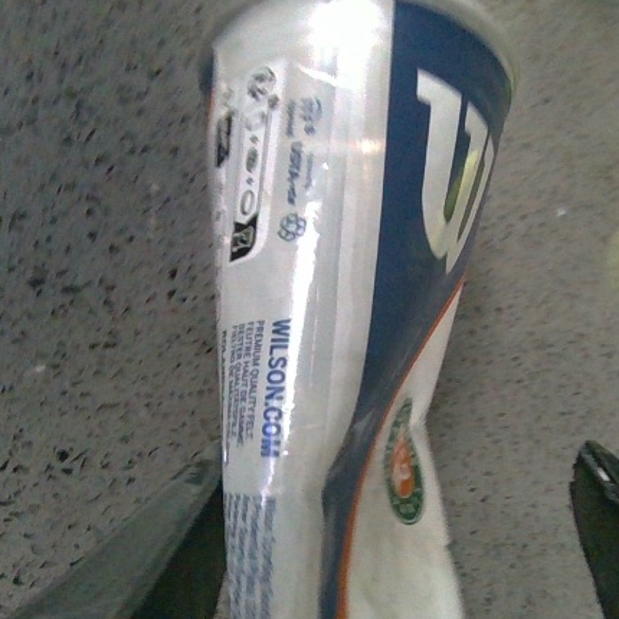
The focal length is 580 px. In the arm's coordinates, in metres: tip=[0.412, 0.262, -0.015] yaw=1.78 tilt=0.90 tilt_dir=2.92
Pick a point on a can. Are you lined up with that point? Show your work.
Can: pixel (360, 89)
Where the gripper would land if it went straight down: (254, 463)
Gap right in the image ≈ -0.021 m (as if seen from straight overhead; perspective puts the point's pixel right of the landing spot)
Gap up in the image ≈ 0.050 m
Image right, in the arm's axes = (cos(yaw), sin(yaw)) = (cos(1.78), sin(1.78)) = (-0.208, 0.978)
Image up, in the arm's axes = (-sin(yaw), cos(yaw)) = (-0.978, -0.208)
Move = gap right · image right + gap up · image up = -0.021 · (-0.208, 0.978) + 0.050 · (-0.978, -0.208) = (-0.045, -0.031) m
Goal = tip + move = (0.412, 0.262) + (-0.045, -0.031) = (0.367, 0.231) m
Distance to move = √((-0.045)² + (-0.031)²) = 0.055 m
Lined up (within 0.02 m)? 0.055 ≥ 0.02, so no
